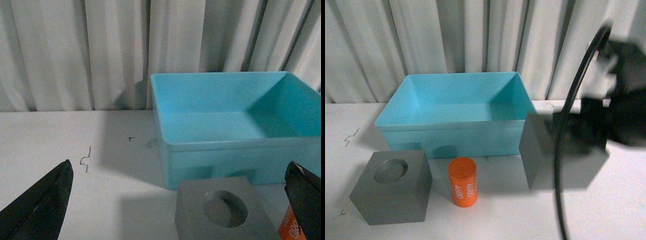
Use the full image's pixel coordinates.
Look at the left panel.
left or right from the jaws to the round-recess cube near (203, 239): right
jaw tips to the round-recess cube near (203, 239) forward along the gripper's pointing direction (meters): 0.08
